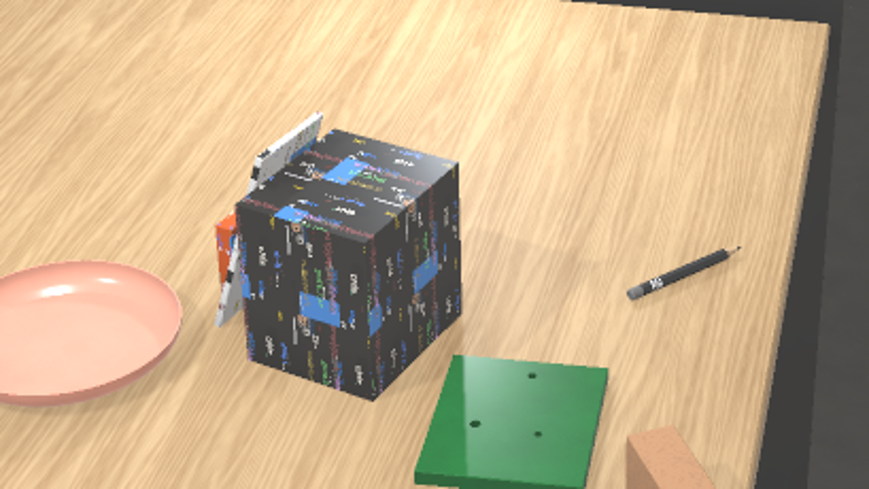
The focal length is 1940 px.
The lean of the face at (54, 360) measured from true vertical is 90°.
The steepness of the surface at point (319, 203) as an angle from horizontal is 0°.
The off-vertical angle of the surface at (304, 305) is 0°.
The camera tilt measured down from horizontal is 32°.
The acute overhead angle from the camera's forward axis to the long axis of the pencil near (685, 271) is 57°.
